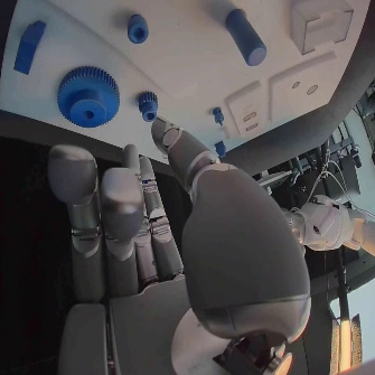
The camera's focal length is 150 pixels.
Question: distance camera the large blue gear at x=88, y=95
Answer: It's 10 cm away.

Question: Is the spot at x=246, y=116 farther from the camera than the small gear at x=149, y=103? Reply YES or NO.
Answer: YES

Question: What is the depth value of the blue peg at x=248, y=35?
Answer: About 7 cm.

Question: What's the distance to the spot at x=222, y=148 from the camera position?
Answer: Estimated at 29 cm.

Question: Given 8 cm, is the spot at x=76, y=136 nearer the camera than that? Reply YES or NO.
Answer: NO

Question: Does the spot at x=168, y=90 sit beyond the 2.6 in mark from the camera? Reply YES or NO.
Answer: YES

